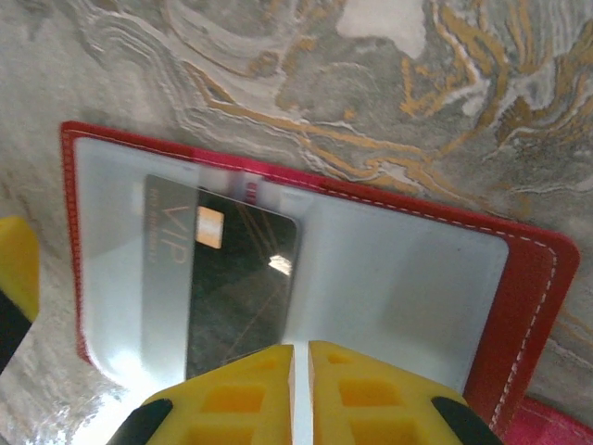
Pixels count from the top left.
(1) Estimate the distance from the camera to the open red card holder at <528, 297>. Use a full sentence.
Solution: The image puts the open red card holder at <528, 297> at a depth of 8.1 cm.
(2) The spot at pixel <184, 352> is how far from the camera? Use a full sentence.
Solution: From the viewpoint of this photo, the spot at pixel <184, 352> is 12.9 cm away.
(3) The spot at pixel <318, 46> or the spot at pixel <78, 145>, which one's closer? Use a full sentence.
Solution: For the spot at pixel <78, 145> versus the spot at pixel <318, 46>, closer to the camera is the spot at pixel <318, 46>.
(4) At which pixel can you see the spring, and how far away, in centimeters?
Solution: I can't see the spring here.
